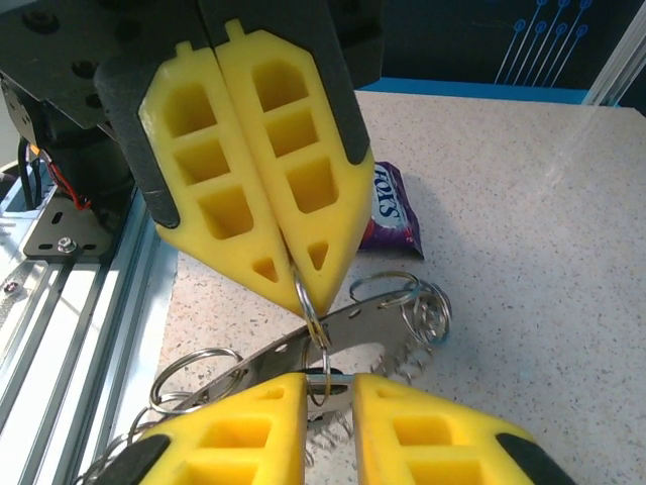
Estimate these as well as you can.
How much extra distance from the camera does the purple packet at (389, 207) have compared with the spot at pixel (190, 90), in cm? 29.7
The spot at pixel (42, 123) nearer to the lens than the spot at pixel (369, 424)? No
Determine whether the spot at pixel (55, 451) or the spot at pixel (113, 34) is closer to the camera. spot at pixel (113, 34)
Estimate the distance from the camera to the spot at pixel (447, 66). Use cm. 66.6
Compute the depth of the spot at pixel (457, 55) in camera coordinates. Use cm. 65.4
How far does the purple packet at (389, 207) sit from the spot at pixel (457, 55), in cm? 42.1
